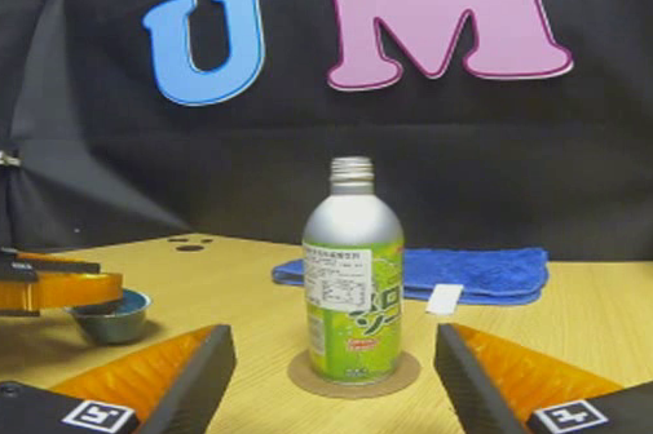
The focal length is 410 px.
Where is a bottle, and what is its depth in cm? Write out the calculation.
Location: (354, 287)
Edge pixels: (303, 271), (402, 271)
Size in the image = 402 − 303 = 99 px
Physical size ≈ 6.4 cm
Distance from the camera = focal length × physical size ÷ size in the image = 410 × 6.4 ÷ 99 = 26.5 cm
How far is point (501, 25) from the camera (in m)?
0.525
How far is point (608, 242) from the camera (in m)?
0.521
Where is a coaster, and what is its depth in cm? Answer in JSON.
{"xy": [354, 390], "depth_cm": 25.0}
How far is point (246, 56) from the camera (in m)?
0.687
